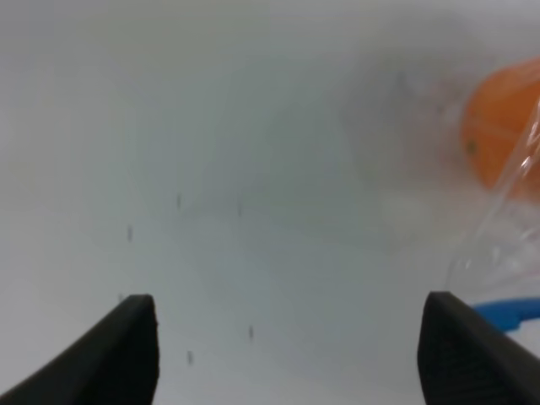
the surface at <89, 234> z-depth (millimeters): 252
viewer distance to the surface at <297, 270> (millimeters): 256
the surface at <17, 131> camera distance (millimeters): 255
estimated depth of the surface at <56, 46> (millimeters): 263
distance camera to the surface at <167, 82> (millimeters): 265
